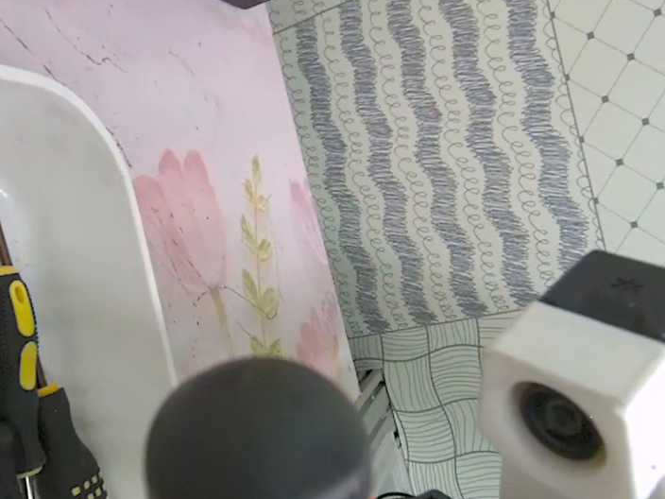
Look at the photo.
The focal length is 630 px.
Looking at this photo, what's the depth of the spot at x=8, y=202? 29.5cm
At what distance from the camera does the spot at x=15, y=249 appear? 29.4cm
How much is the distance from the spot at x=15, y=249 to the spot at x=8, y=202? 2.2cm
Can you measure the spot at x=71, y=13 to the spot at x=329, y=343? 38.5cm
Guess how far the spot at x=329, y=343 is from the lens. 64.6cm
quick check: the spot at x=71, y=13 or the spot at x=33, y=127 closer to cam? the spot at x=33, y=127
